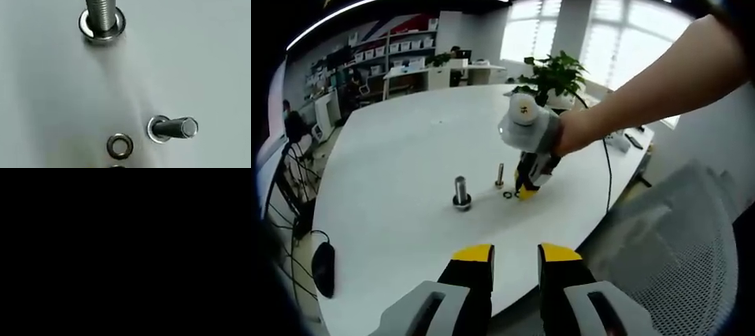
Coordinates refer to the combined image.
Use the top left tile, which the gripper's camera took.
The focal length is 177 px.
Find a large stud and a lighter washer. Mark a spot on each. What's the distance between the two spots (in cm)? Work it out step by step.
Large stud: pixel (99, 0), depth ≈ 9.5 cm
Lighter washer: pixel (120, 145), depth ≈ 12.6 cm
Difference across the image ≈ 9.5 cm
Depth difference = 12.6 − 9.5 = 3.1 cm
Total distance = √(difference across the image² + depth difference²) = √(9.5² + 3.1²) = 10.0 cm
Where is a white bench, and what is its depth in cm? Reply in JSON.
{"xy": [232, 7], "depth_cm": 15.1}
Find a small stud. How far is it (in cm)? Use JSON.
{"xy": [172, 129], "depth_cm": 8.2}
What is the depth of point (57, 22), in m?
0.147
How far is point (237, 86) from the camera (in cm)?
13.3
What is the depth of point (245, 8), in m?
0.152
